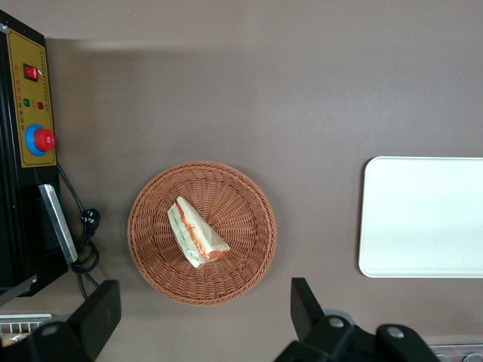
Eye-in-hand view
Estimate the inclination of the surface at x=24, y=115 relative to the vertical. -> 4 deg.
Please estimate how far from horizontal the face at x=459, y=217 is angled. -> 0 deg.
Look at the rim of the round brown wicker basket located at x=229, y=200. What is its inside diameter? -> 27.5 cm.
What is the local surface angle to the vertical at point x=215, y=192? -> 89 deg.
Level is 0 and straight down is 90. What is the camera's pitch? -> 84 deg.
